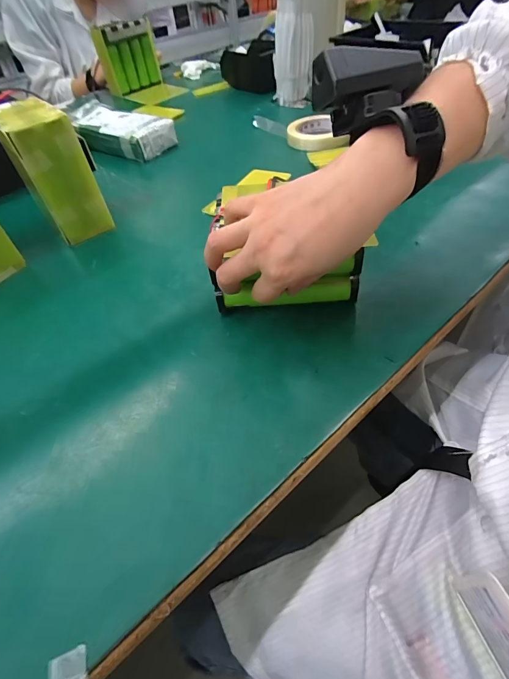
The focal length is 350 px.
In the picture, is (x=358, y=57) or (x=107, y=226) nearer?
(x=358, y=57)

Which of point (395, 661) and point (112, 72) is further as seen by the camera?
point (112, 72)

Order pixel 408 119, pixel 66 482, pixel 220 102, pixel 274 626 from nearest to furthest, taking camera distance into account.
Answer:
pixel 408 119
pixel 274 626
pixel 66 482
pixel 220 102

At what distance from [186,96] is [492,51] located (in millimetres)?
890

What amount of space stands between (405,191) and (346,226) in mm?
43

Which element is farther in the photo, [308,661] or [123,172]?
[123,172]

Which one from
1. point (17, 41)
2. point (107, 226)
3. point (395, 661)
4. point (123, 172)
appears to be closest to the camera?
point (395, 661)

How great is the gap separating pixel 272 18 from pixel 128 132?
57.7 centimetres

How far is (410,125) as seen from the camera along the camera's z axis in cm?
21.9

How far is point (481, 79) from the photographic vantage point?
0.231 m

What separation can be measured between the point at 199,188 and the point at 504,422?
53.8 centimetres

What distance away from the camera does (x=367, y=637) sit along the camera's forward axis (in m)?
0.305

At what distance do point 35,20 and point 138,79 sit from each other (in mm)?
335

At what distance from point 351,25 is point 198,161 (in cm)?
106.8

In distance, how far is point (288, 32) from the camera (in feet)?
2.364

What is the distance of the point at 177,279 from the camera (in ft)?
1.402

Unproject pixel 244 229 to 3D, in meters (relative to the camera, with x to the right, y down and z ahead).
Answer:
(-0.007, -0.082, 0.268)

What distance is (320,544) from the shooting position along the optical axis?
37.2 cm

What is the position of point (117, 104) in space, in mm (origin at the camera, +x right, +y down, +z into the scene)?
(-394, -671, 1032)

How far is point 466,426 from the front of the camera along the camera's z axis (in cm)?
37.1

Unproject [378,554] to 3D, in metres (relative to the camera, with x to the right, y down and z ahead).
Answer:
(0.123, 0.213, 0.336)

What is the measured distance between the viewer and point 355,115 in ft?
0.783

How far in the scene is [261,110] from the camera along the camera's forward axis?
0.805m
